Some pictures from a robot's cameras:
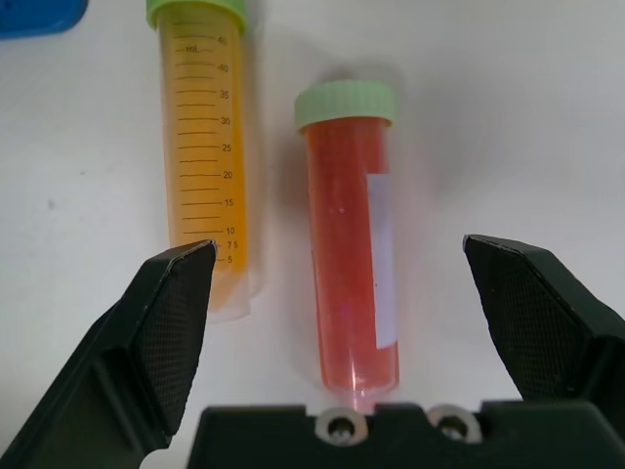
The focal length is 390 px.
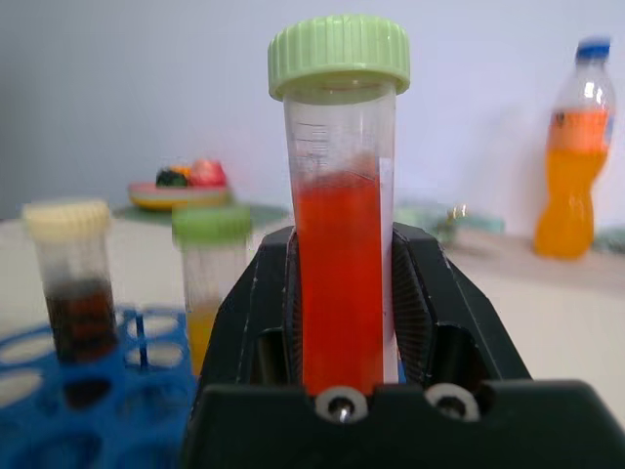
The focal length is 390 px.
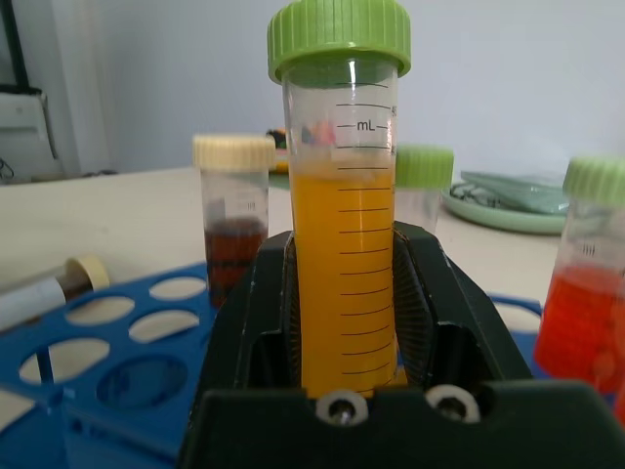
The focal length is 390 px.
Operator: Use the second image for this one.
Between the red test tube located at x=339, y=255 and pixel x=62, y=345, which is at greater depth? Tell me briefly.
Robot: The farther one is pixel x=62, y=345.
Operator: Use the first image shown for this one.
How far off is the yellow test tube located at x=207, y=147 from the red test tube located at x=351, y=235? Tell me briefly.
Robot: 58 mm or so.
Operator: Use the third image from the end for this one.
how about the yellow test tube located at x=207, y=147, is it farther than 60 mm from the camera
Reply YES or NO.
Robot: YES
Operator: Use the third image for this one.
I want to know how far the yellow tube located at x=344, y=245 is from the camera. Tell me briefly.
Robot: Estimated at 89 mm.
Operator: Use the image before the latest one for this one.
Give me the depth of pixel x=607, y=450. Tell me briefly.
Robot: About 48 mm from the camera.
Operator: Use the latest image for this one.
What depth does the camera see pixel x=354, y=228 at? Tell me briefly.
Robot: Approximately 89 mm.
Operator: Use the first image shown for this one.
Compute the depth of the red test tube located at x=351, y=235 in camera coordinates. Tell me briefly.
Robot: It's roughly 130 mm from the lens.
